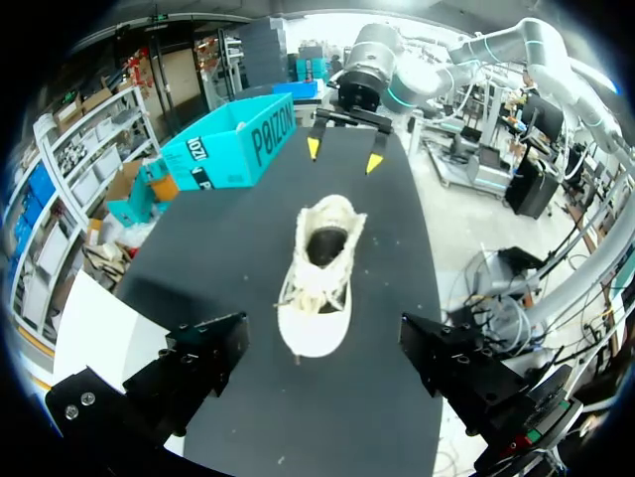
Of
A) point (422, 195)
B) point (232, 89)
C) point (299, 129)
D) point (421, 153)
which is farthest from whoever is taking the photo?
point (232, 89)

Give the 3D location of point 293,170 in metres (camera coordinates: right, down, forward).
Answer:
(-0.090, -0.201, 0.528)

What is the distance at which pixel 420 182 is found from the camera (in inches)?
66.89

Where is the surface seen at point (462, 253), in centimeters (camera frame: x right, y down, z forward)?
(91.8, 5.1, 120.7)

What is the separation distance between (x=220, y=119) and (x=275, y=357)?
81.0 centimetres

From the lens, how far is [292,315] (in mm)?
239

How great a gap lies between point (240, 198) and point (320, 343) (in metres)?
0.388

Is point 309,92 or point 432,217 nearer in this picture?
point 309,92

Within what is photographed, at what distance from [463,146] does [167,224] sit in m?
2.546

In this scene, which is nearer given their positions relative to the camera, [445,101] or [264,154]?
[264,154]

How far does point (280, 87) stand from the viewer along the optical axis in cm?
119.2

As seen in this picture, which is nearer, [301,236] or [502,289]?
[301,236]

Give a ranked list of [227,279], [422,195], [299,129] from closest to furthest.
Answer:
1. [227,279]
2. [299,129]
3. [422,195]

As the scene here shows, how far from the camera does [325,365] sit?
246 mm

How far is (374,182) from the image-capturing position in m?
0.482

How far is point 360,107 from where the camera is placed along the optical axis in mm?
296

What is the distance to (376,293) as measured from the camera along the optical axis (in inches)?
12.12

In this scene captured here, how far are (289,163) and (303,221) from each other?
1.174 ft

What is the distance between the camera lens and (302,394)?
221 mm

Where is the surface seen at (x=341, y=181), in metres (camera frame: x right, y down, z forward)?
(0.035, -0.156, 0.487)

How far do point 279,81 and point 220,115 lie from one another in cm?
115.7

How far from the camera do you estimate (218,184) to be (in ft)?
1.606

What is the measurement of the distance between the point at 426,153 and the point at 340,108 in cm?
222.7
